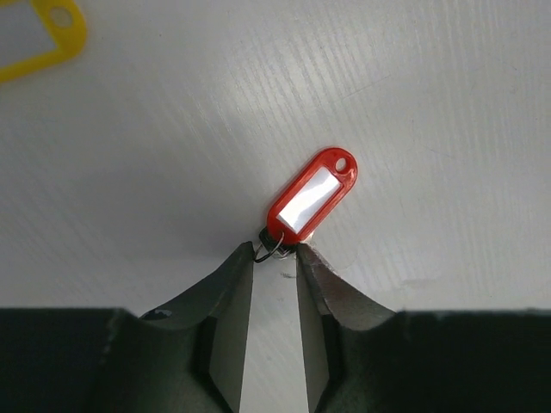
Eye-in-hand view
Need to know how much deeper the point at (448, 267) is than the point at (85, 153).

61 mm

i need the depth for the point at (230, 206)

143 mm

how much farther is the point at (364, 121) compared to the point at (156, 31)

29 mm

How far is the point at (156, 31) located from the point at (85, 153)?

50 mm

